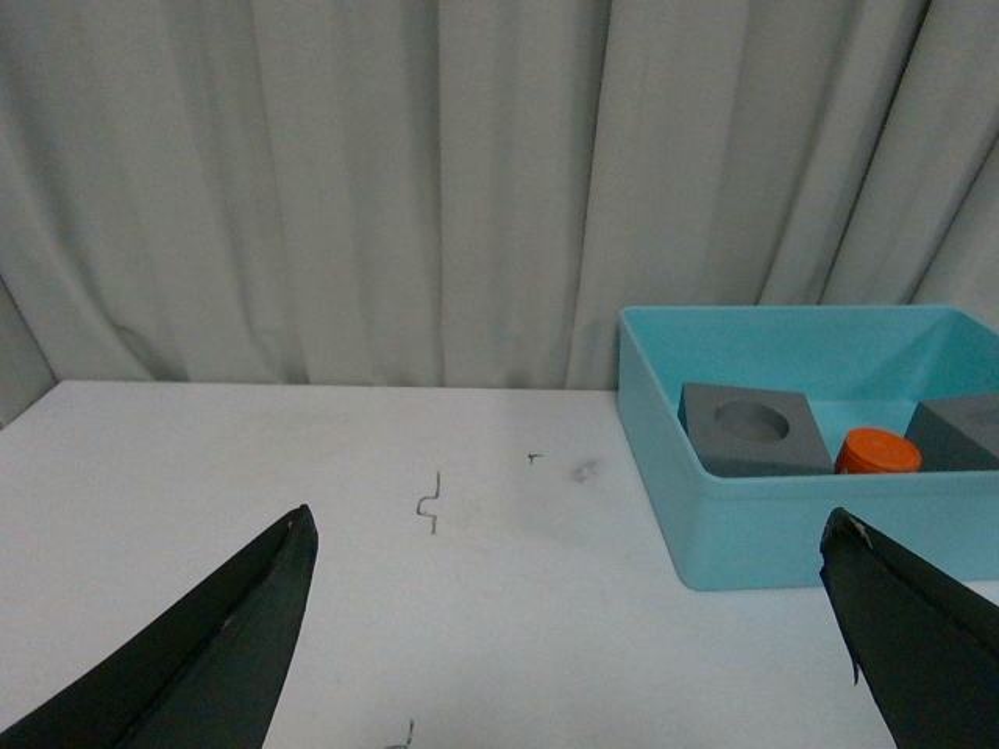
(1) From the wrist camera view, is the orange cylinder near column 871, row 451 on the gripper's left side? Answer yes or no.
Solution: No.
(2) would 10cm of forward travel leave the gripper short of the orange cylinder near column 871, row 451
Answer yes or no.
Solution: Yes.
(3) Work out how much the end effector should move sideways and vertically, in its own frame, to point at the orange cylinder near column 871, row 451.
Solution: Right: 23.4cm / down: 17.0cm.
